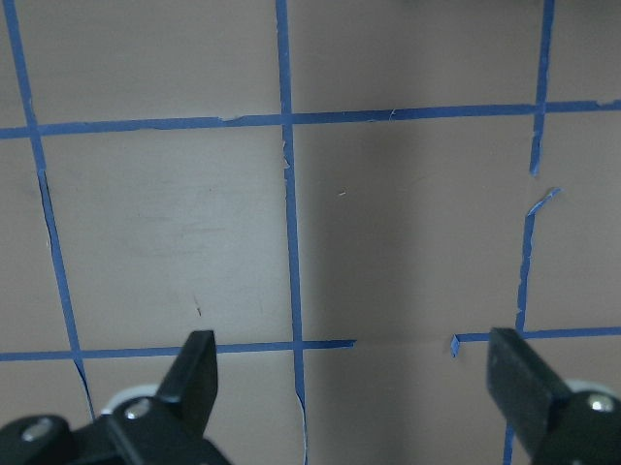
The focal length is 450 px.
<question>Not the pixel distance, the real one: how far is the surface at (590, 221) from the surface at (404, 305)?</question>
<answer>205 mm</answer>
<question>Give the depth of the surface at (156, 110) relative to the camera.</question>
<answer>420 mm</answer>
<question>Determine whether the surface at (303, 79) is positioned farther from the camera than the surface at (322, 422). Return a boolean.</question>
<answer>false</answer>
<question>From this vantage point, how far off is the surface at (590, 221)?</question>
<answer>457 mm</answer>
